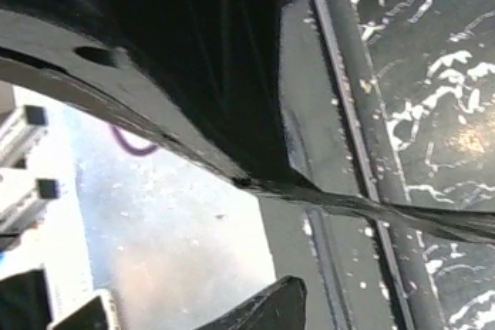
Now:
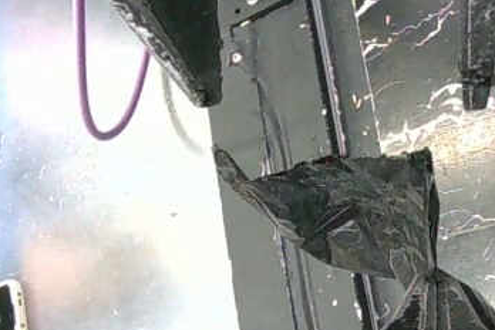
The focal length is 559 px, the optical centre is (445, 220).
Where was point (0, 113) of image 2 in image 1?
[79, 142]
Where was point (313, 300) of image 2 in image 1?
[344, 284]
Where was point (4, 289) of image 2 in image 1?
[98, 298]
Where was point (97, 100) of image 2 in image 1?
hidden
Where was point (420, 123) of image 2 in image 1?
[421, 99]
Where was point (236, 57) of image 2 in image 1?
hidden
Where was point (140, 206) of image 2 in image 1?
[192, 212]
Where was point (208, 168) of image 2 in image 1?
hidden
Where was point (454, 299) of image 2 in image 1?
on the gripper
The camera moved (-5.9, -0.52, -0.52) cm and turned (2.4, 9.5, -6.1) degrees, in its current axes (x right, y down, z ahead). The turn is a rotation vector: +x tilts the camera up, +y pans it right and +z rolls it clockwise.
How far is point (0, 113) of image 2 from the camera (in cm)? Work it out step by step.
Same point in image 1: (79, 142)
Lens distortion: too large to triangulate
Depth ≈ 63.7 cm
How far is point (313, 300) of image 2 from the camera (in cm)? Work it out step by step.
Same point in image 1: (344, 284)
Lens distortion: small
Corrected for the turn = (344, 284) rotated by (-2.4, -9.5, 6.1) degrees = (236, 295)
Disparity in x = 236 - 313 = -77 px
Pixels from centre = 236 - 445 = -209 px
Depth = (focal length · move right - pixels from centre · move ahead) / disparity = (559 · (-5.9) - (-209) · (-0.52)) / (-77) = (-3298.1 - 108.68) / (-77) = -3406.78 / (-77) = 44.2 cm
